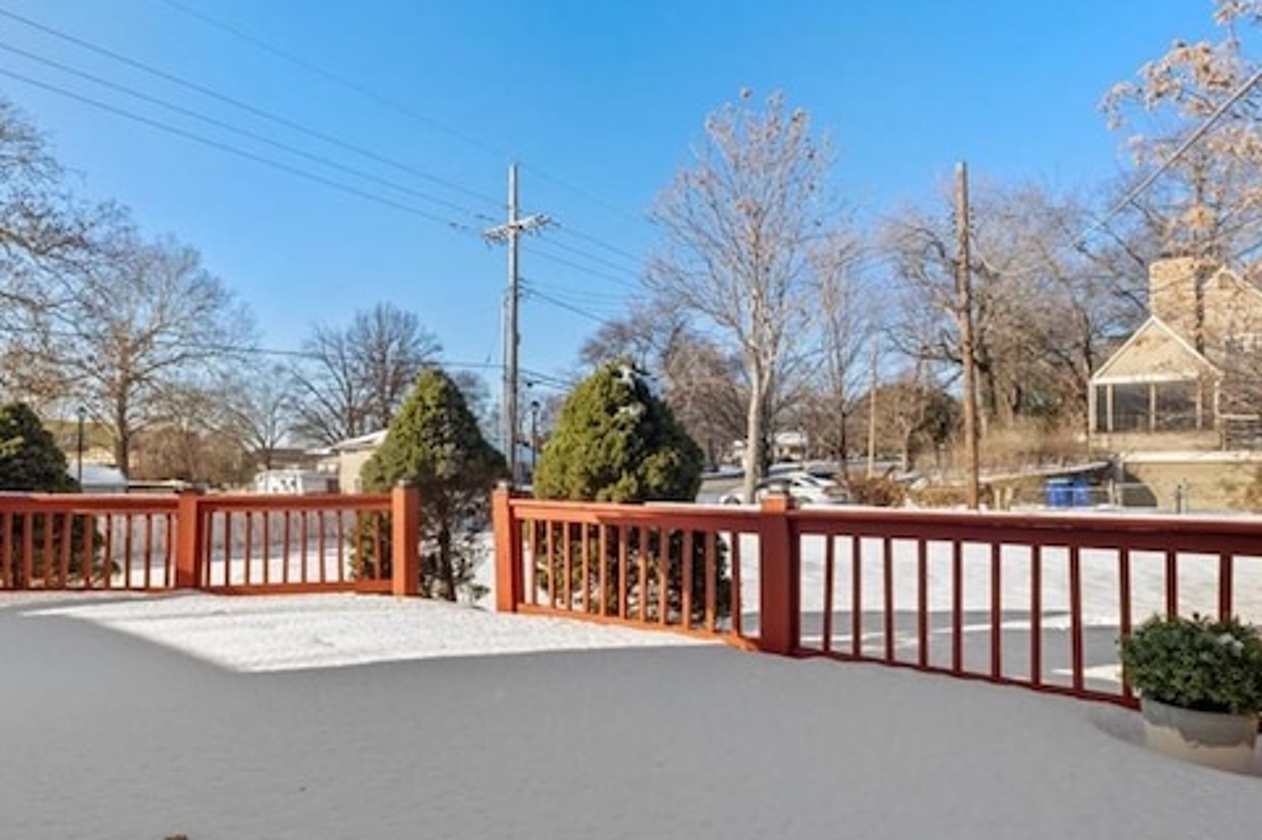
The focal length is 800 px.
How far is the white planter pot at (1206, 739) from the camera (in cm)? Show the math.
Endpoints: (1142, 726), (1255, 745)
Real span ≈ 37.1 cm
Apparent span = sqrt((1255 - 1142)^2 + (745 - 726)^2) = 115 px
Depth = focal length * real span / apparent span = 800 * 37.1 / 115 = 258.1 cm
